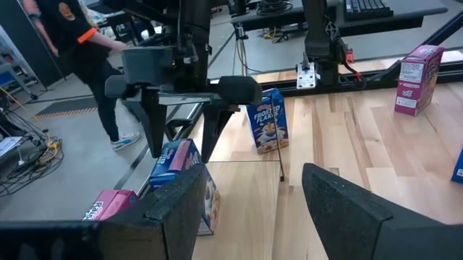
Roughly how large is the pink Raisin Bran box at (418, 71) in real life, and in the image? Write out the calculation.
True size ≈ 13.8 cm
Edge pixels: (408, 114), (425, 45)
Size in the image = sqrt((425 - 408)^2 + (114 - 45)^2) = 71 px
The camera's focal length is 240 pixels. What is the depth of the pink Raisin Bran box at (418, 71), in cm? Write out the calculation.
Depth = focal length * true size / size in the image = 240 * 13.8 / 71 = 46.6 cm
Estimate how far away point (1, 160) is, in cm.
241.6
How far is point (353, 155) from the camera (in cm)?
44.2
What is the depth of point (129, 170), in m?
2.04
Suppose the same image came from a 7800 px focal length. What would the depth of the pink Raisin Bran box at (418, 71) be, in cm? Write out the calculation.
Depth = focal length * true size / size in the image = 7800 * 13.8 / 71 = 1516.1 cm
